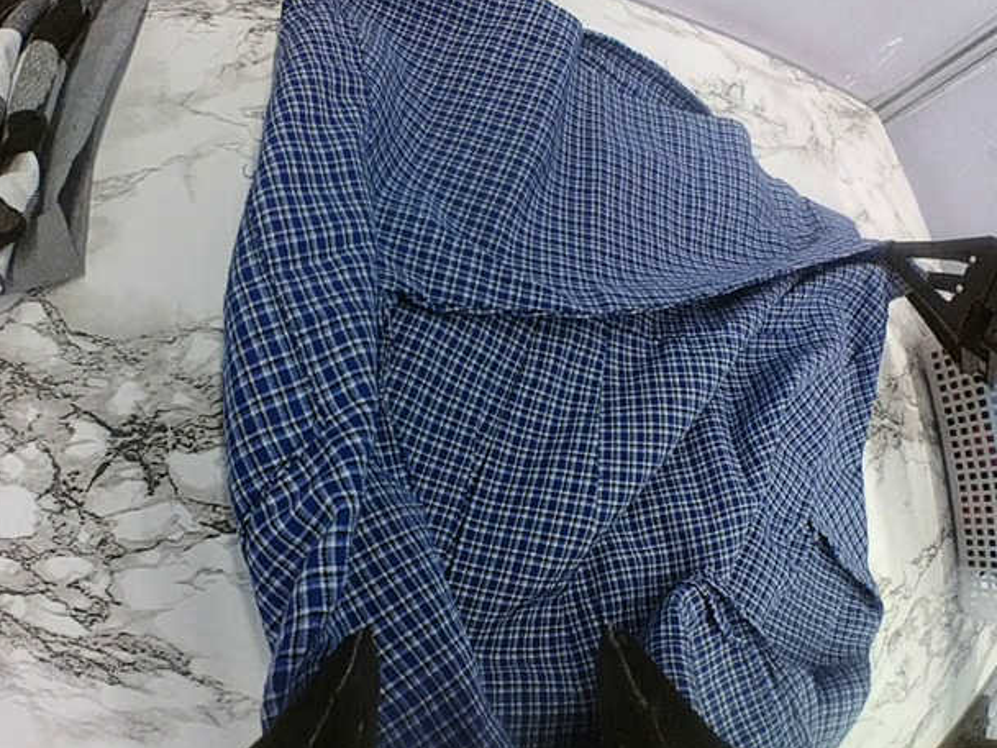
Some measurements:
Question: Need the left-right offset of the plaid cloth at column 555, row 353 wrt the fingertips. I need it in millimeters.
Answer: Right 31 millimeters.

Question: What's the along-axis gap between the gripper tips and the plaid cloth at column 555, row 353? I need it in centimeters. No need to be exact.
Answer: 17 centimeters.

